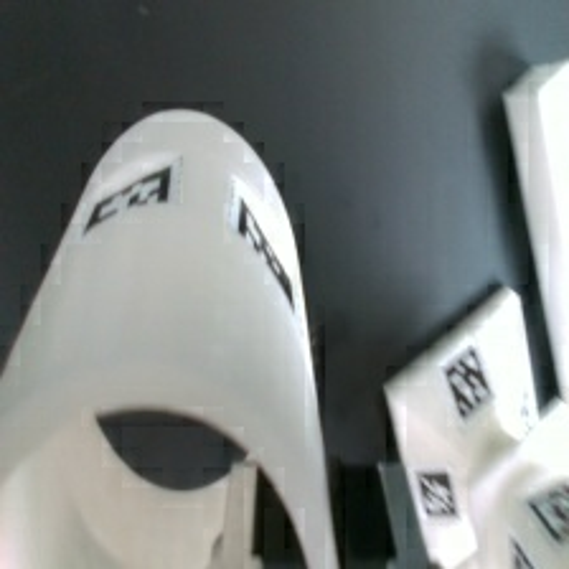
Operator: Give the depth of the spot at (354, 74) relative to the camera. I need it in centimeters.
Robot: About 23 centimeters
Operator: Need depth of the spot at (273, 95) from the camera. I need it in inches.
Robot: About 9 inches
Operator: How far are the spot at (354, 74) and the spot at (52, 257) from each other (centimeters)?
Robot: About 18 centimeters
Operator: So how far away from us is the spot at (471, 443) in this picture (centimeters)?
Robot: About 24 centimeters
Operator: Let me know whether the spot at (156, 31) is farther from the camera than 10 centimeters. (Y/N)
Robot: Y
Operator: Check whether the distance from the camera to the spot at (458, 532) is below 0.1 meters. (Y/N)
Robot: N
